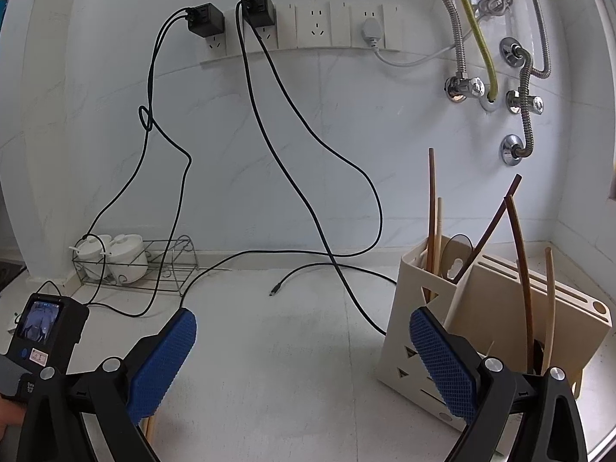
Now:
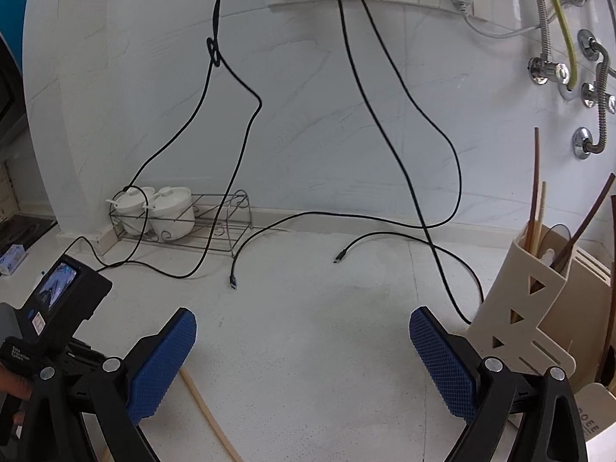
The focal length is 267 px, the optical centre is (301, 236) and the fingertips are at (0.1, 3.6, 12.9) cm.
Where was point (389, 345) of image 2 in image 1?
[319, 365]
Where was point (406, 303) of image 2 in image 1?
[336, 327]
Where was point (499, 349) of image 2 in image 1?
[414, 358]
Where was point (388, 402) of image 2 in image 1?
[319, 415]
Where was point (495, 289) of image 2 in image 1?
[396, 304]
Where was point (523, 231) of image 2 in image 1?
[424, 245]
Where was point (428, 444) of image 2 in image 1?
[361, 450]
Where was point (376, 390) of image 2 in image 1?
[307, 405]
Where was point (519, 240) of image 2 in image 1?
[420, 254]
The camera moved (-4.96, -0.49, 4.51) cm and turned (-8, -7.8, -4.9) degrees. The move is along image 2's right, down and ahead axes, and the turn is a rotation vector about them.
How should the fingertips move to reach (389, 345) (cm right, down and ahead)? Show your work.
Same point in image 1: (319, 365)
Lens distortion: too large to triangulate
Estimated depth ≈ 28.1 cm
Right of the camera ≈ 10.2 cm
Down from the camera ≈ 12.8 cm
From the fingertips = (right, down, depth) - fingertips = (10.2, 12.8, 28.1) - (0.1, 3.6, 12.9) = (10.1, 9.2, 15.2) cm
Between the fingers? no
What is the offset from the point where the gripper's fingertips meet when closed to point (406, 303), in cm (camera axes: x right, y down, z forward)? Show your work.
Same point in image 1: (336, 327)
Lens distortion: too large to triangulate
Estimated depth ≈ 33.4 cm
Right of the camera ≈ 14.2 cm
Down from the camera ≈ 9.1 cm
From the fingertips = (right, down, depth) - fingertips = (14.2, 9.1, 33.4) - (0.1, 3.6, 12.9) = (14.1, 5.5, 20.5) cm
Between the fingers? no
